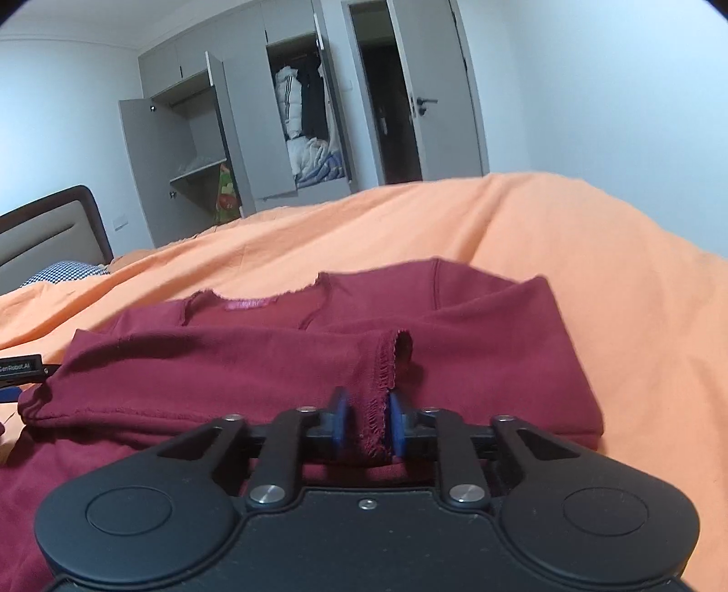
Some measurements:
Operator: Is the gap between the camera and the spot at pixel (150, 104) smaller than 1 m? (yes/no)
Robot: No
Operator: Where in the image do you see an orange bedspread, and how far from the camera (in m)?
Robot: (614, 283), 0.24 m
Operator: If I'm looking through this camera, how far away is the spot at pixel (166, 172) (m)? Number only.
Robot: 2.53
